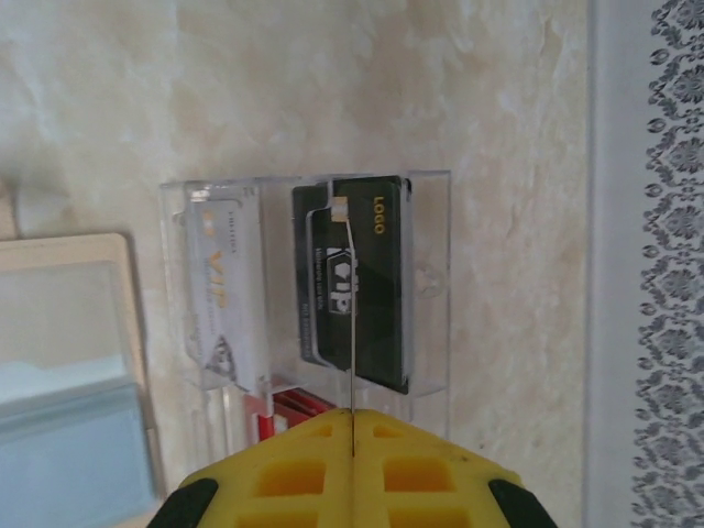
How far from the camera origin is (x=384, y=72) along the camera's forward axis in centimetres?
27.8

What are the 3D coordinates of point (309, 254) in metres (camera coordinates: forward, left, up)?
(0.201, 0.020, 0.007)

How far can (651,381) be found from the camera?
44.4cm

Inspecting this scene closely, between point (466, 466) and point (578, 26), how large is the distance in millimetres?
442

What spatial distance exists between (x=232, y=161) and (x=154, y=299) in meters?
0.083

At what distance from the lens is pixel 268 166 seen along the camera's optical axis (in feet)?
0.799

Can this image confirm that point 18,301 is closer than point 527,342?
Yes

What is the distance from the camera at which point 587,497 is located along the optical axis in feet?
1.652

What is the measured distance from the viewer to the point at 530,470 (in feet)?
1.402

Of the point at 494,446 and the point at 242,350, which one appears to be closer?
the point at 242,350

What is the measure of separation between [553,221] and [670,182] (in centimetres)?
11.5

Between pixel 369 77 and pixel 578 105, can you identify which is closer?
pixel 369 77

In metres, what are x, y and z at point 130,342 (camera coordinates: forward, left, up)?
(0.212, 0.110, -0.037)

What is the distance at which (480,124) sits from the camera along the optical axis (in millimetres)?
331

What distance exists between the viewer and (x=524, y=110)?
357 millimetres

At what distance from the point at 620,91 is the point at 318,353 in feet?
1.315

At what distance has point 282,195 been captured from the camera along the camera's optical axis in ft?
0.684
